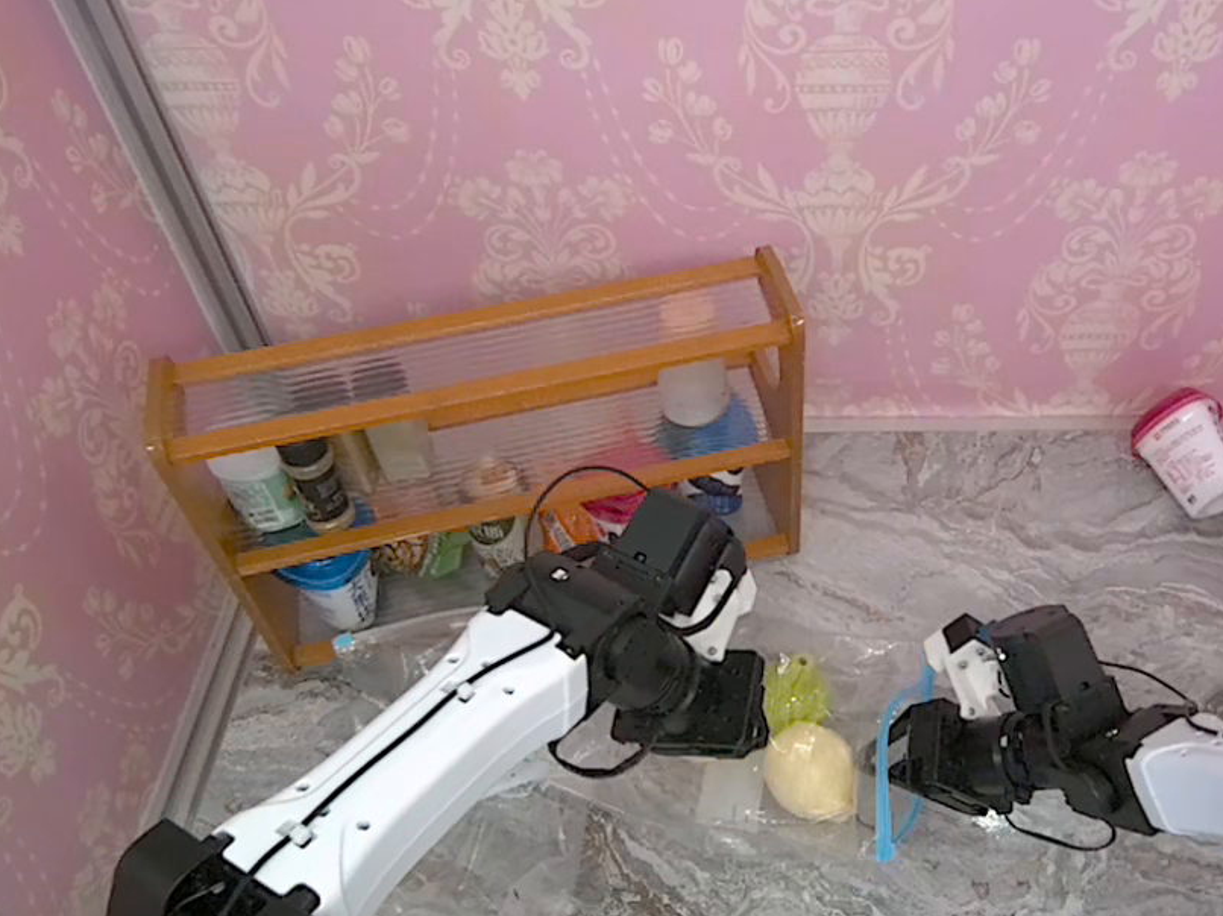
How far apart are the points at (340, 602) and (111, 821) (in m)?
0.256
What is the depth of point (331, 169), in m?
1.024
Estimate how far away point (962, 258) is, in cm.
108.6
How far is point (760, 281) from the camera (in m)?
0.950
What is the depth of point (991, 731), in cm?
82.2
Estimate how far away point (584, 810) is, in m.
0.937
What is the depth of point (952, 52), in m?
0.931
